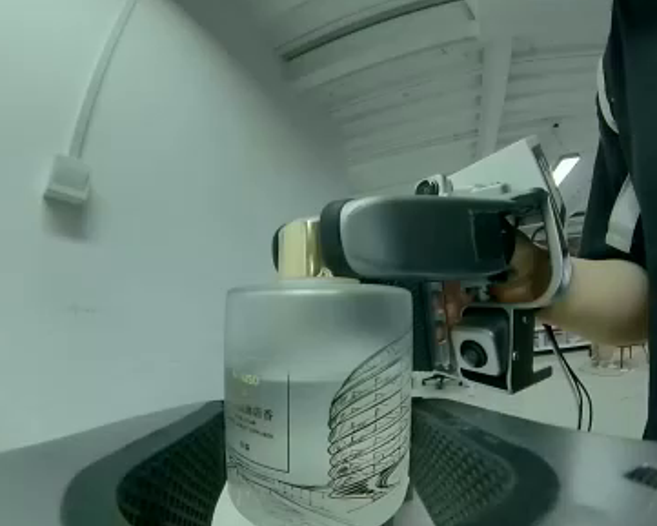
How far away does the bottle seen at (317, 408) sit from the point where this was shot?
6.6 cm

How far is pixel (115, 173) from where the picture was taken?
58.2 cm

i need the depth for pixel (179, 130)
79.4 cm

So how much further back is pixel (264, 171) than pixel (503, 368), then?
113.5 cm

